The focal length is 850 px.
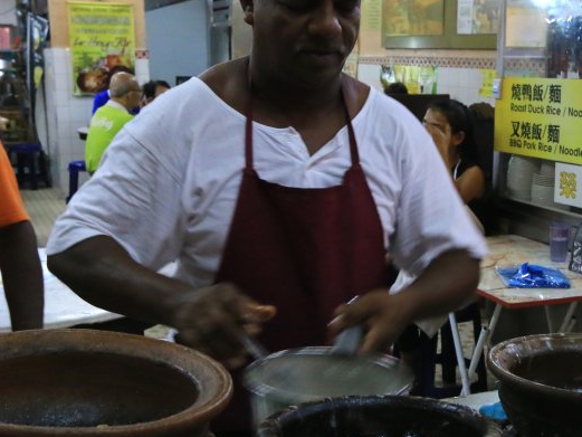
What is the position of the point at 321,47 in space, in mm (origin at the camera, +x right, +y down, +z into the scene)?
(58, -314, 1571)

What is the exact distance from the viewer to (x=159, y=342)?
1163 millimetres

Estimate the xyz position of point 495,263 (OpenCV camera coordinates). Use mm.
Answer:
(1030, 224, 4174)

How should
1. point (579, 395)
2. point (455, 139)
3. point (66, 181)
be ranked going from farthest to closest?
1. point (66, 181)
2. point (455, 139)
3. point (579, 395)

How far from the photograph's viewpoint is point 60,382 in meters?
1.15

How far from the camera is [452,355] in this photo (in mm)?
4593

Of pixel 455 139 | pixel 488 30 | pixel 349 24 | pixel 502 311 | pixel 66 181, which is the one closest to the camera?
pixel 349 24

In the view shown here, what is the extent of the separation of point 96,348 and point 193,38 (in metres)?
13.1

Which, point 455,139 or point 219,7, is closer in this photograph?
point 455,139

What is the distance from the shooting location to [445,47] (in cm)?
744

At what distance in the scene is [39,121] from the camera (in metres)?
12.1

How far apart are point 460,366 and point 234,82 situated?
2.73 metres

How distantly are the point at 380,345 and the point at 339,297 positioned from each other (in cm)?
33

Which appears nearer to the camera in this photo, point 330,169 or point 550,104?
point 330,169

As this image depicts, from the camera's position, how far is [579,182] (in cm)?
420

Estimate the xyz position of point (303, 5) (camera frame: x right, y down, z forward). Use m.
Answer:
(0.03, -0.39, 1.55)

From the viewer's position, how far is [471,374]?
4.17 metres

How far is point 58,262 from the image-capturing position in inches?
62.9

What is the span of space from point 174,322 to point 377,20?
304 inches

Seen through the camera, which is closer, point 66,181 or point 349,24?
point 349,24

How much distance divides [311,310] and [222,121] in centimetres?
41

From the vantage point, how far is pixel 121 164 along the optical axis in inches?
65.2

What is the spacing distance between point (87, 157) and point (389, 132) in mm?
6705
